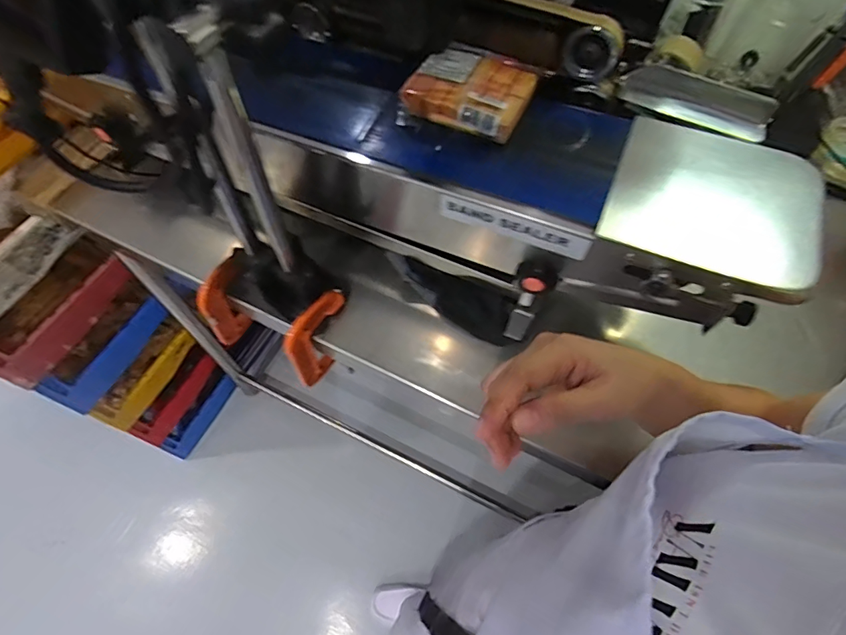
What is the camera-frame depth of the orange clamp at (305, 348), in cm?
51.8
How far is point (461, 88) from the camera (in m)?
0.40
